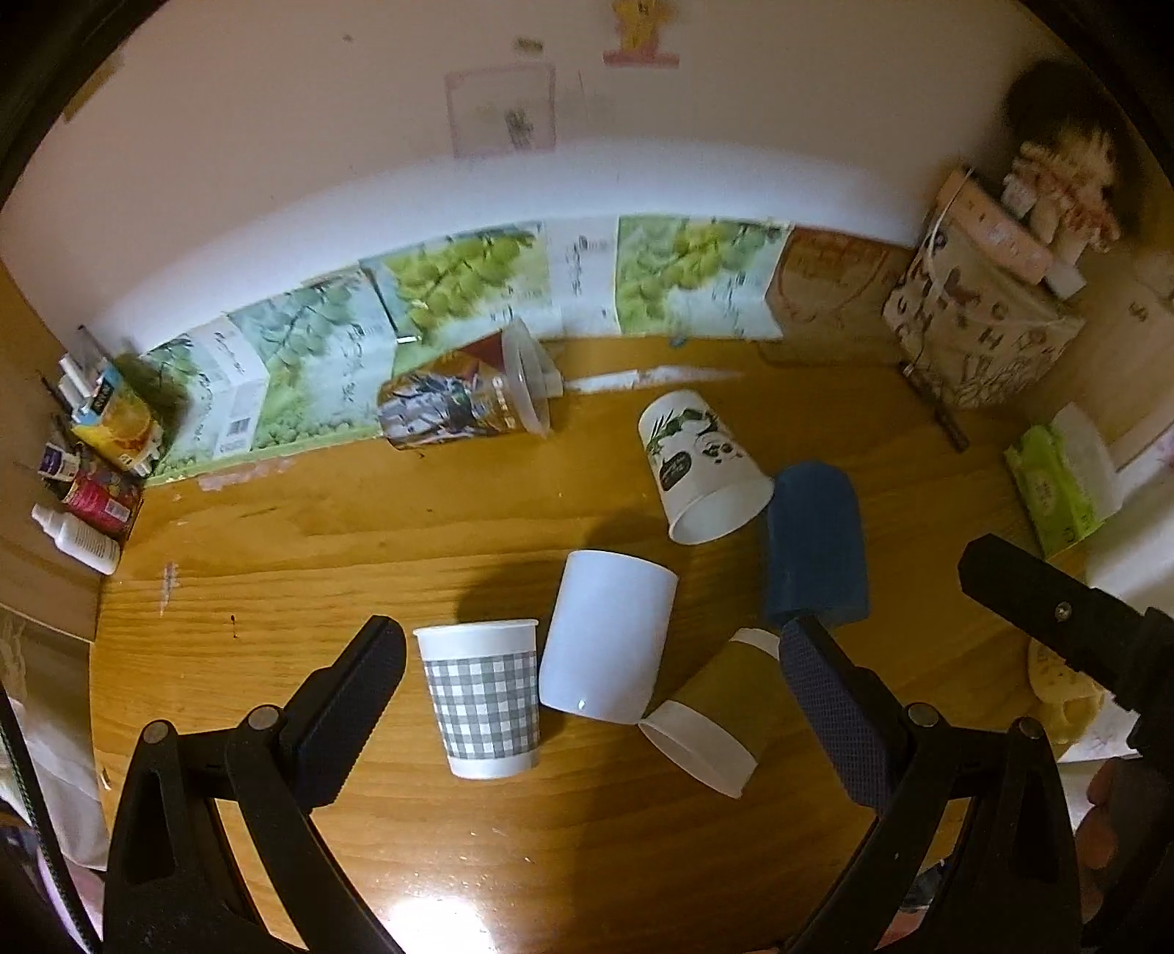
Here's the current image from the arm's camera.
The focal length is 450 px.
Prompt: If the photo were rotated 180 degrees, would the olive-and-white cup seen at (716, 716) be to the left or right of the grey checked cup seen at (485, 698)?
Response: left

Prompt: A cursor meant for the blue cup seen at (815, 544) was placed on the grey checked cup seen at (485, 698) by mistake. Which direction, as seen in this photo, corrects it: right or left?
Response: right

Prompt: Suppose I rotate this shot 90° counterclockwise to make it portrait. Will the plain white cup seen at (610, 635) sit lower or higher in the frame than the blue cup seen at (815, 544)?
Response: lower

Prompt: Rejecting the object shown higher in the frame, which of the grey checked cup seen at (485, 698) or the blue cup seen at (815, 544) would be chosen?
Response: the grey checked cup

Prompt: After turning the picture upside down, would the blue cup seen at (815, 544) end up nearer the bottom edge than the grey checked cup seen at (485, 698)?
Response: yes

